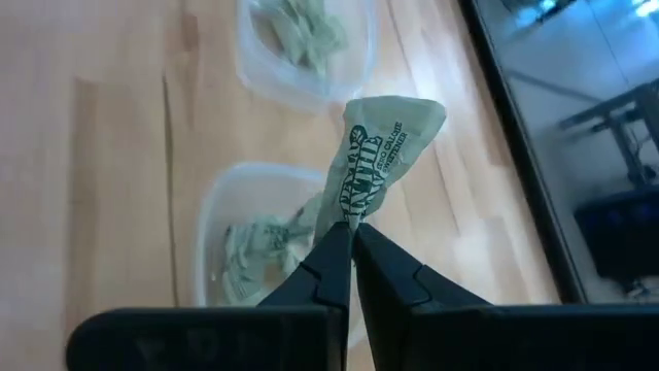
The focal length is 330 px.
(1) Depth comparison between the surface at column 475, row 121 and the green-and-white packet at column 376, row 155: which is farther?
Solution: surface at column 475, row 121
(2) Depth comparison between the surface at column 173, row 205 and the surface at column 642, row 94: which is farther?
Solution: surface at column 642, row 94
(3) Depth comparison between the surface at column 40, row 327 and the surface at column 377, row 177: which is farther?
Solution: surface at column 40, row 327
(4) Depth comparison between the surface at column 115, row 38 and the surface at column 424, row 85: which is farther?
Solution: surface at column 424, row 85
